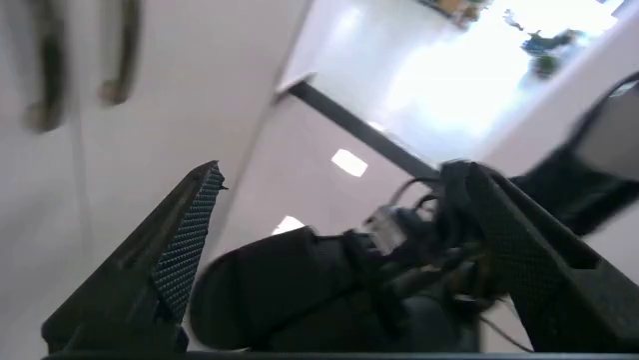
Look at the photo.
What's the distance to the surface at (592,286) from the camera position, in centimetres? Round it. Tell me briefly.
In camera coordinates, the surface at (592,286) has a depth of 7 cm.

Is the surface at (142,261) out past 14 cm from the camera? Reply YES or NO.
NO

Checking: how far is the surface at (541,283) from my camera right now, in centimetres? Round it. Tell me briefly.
The camera sees the surface at (541,283) at a depth of 8 cm.

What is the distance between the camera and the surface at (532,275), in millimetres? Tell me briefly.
Along the camera's viewing axis, the surface at (532,275) is 84 mm out.

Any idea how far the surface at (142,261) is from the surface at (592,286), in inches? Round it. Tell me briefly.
The surface at (142,261) and the surface at (592,286) sit about 4 in from each other.

